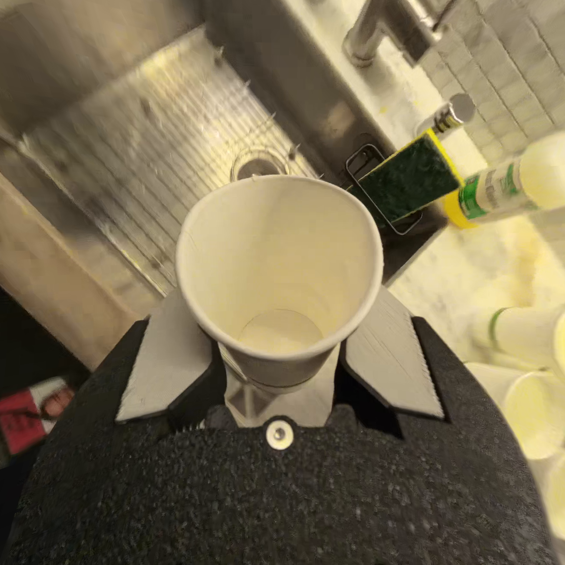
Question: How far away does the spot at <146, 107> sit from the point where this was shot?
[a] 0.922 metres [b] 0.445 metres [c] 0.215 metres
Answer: b

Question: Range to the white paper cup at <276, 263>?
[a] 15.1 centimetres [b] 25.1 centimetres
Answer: a

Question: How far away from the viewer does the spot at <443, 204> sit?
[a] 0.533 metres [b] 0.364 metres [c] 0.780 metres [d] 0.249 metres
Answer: b

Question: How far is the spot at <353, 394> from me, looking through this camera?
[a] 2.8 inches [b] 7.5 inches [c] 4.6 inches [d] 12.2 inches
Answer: a

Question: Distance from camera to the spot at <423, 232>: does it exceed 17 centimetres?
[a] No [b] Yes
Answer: b

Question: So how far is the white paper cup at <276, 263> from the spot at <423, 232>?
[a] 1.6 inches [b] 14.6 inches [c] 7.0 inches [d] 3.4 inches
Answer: b

